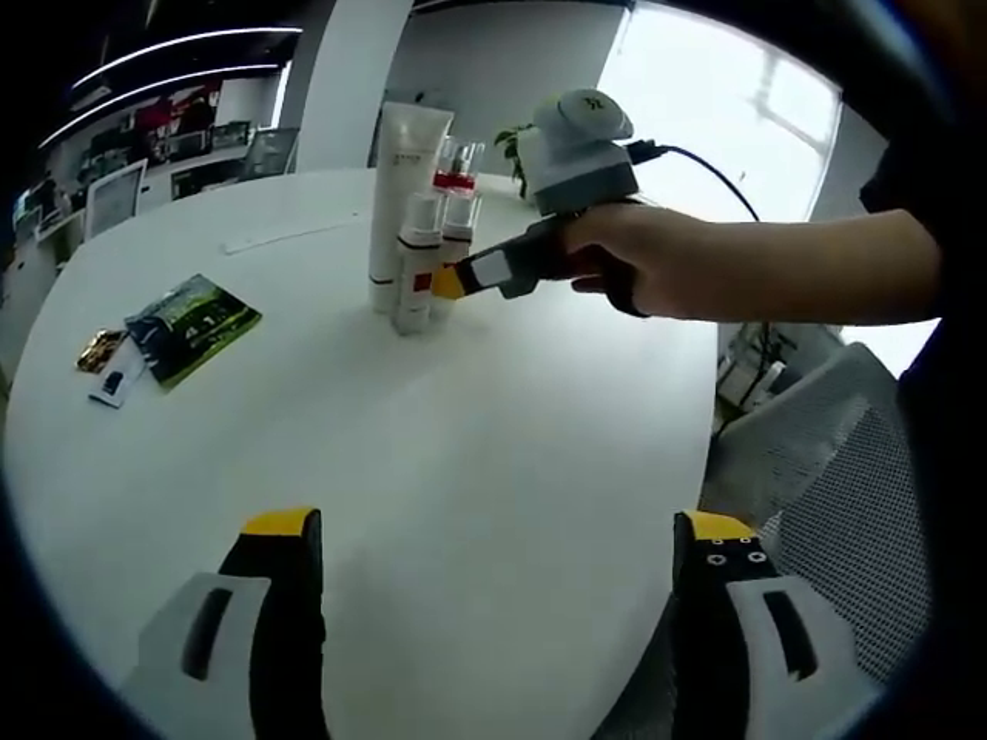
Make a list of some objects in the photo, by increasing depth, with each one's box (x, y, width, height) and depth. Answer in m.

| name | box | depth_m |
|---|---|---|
| white squeeze tube | [369, 103, 84, 210] | 0.192 |
| white squeeze tube | [392, 191, 51, 144] | 0.214 |
| white squeeze tube | [430, 193, 51, 131] | 0.237 |
| clear bottle with red band | [433, 137, 53, 56] | 0.243 |
| green potted plant | [494, 123, 40, 76] | 0.816 |
| gray mesh chair | [239, 128, 60, 54] | 1.274 |

